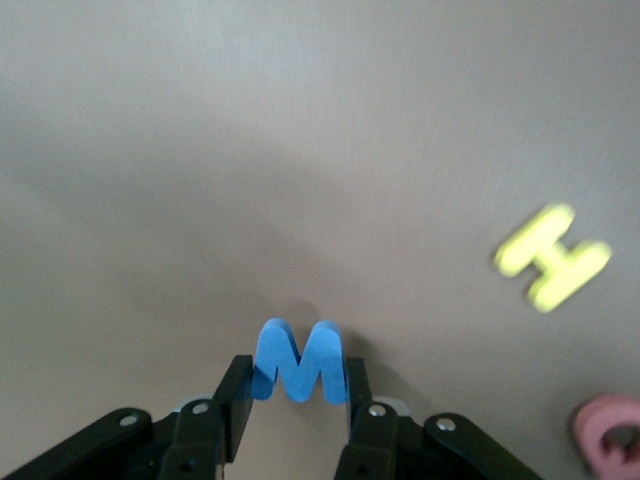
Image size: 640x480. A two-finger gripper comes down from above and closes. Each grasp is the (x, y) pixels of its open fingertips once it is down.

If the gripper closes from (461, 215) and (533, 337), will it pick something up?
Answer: No

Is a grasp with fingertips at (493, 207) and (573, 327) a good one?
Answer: Yes

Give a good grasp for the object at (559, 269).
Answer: [[463, 250], [638, 257]]

